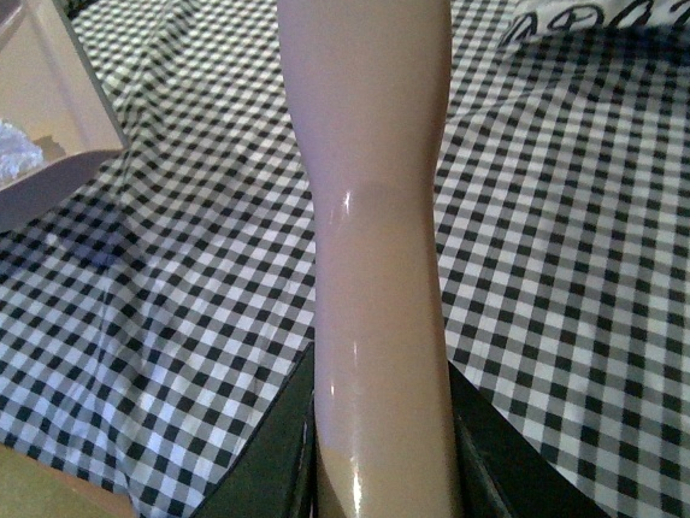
Tell me the distance between the camera and the brush handle seen at <372, 237>.
86 mm
Not the pixel distance, the real one: how far is the spot at <570, 402> from the dustpan seen at <17, 140>?
442 mm
Tell me if the spot at <570, 402> is beyond 200 mm from the camera.
yes
which one closer to camera, the dustpan seen at <17, 140> or the spot at <233, 98>?
the dustpan seen at <17, 140>
What is the depth value of the spot at <287, 358>?
338 mm
closest to cam between the spot at <66, 352> and the spot at <112, 176>?
the spot at <66, 352>
What distance separates the spot at <241, 205> from the camera?
428 mm
